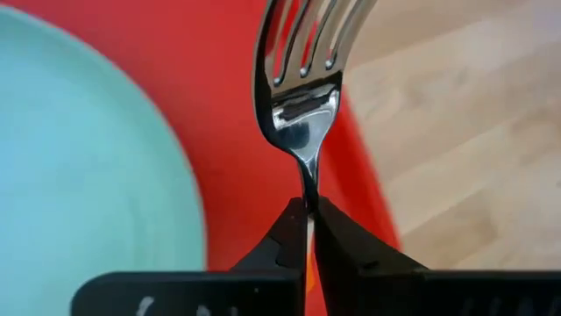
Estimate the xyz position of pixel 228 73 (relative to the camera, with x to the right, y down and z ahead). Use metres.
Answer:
(-0.037, -0.059, 0.191)

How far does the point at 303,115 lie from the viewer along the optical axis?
0.305 feet

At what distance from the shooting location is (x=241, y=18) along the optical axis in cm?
19.2

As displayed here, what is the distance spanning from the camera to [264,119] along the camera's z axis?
0.09 metres

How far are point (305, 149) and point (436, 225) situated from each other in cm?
19.5

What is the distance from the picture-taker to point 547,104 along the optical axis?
10.41 inches

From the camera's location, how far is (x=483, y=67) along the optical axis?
0.806 ft

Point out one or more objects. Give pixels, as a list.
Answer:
- fork (306, 53)

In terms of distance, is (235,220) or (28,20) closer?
(28,20)

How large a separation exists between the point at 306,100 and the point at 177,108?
0.12 m

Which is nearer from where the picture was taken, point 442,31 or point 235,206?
point 235,206

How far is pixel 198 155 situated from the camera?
18.7cm

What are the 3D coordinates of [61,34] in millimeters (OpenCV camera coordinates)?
(-105, -60, 133)

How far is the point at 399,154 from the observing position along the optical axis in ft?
0.75

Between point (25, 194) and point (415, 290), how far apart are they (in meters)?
0.21

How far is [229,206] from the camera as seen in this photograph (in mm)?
193

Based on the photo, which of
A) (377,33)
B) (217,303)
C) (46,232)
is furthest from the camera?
(377,33)

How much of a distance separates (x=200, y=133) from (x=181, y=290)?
0.16 m
